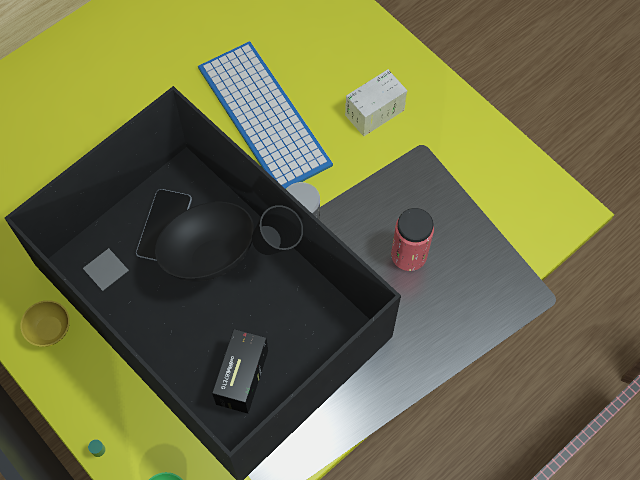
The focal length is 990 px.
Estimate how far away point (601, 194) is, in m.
2.911
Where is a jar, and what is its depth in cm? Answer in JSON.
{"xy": [412, 239], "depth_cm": 184.2}
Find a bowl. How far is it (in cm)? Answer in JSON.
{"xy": [45, 323], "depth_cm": 192.5}
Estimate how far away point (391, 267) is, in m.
1.978
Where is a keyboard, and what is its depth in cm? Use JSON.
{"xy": [265, 116], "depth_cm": 210.5}
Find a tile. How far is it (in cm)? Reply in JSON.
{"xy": [105, 269], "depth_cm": 196.9}
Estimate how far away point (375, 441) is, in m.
2.606
